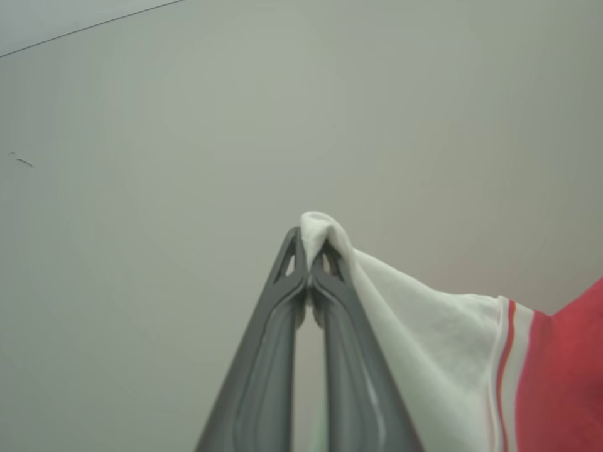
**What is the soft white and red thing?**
A piece of fabric

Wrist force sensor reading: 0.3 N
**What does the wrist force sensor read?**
0.3 N

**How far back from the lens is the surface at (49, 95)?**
approx. 16.6 in

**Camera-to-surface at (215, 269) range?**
approx. 15.6 in

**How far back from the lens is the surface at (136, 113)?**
approx. 16.6 in

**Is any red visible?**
Yes, at the right

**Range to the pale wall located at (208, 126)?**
approx. 16.2 in

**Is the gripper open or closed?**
Closed

